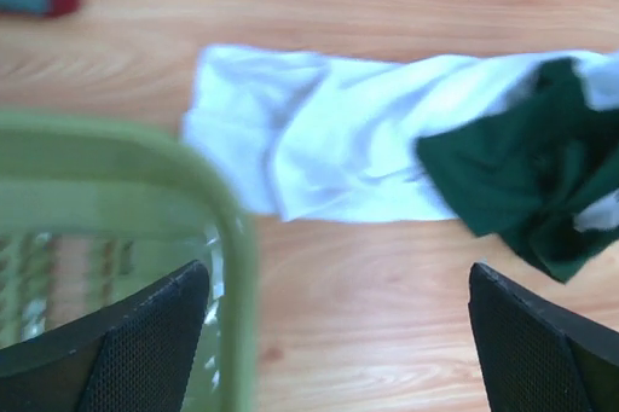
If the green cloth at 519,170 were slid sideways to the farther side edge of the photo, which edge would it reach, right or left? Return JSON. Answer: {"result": "left"}
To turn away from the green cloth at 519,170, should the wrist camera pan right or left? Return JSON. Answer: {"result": "left"}
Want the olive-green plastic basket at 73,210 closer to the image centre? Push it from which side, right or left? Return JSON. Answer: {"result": "left"}
